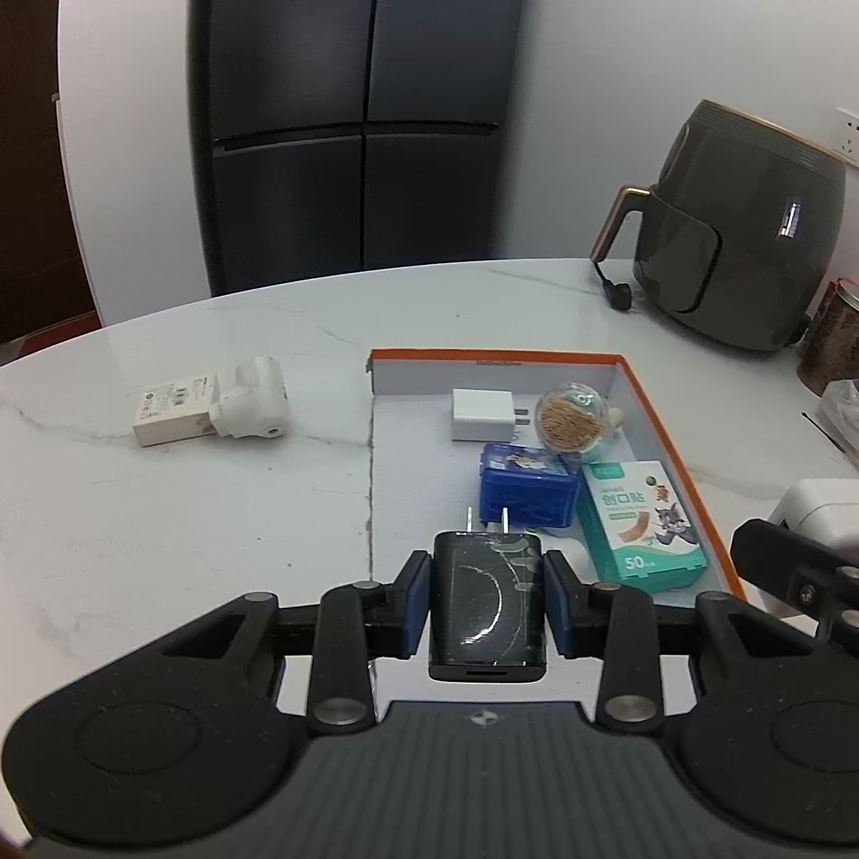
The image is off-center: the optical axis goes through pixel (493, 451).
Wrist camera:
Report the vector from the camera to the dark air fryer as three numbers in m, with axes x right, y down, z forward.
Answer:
(0.276, -0.263, 0.444)
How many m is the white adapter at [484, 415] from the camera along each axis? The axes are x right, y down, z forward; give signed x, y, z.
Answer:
(-0.004, -0.029, 0.380)
